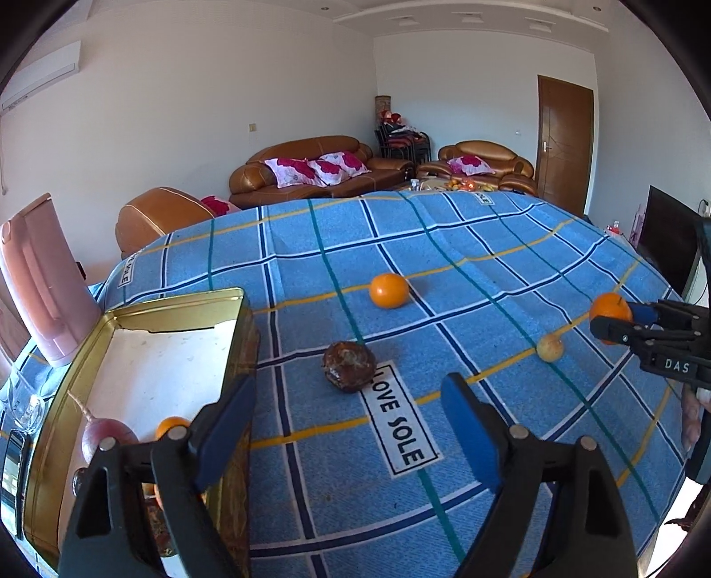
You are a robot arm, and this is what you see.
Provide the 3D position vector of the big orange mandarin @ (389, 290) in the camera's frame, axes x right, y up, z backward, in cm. 4.1, 1.4, -26.6
